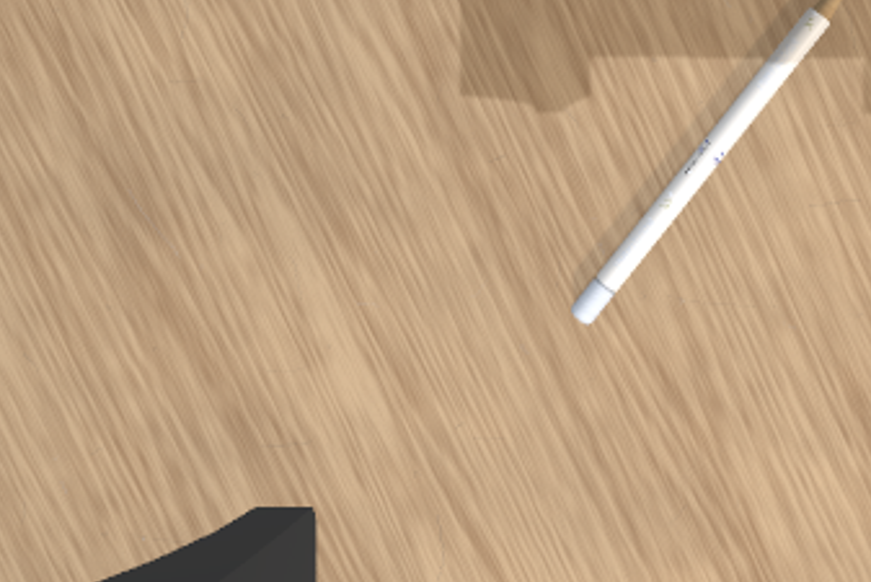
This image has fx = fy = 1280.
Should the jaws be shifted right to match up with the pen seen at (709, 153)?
Yes.
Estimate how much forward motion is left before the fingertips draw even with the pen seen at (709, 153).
0.23 m.
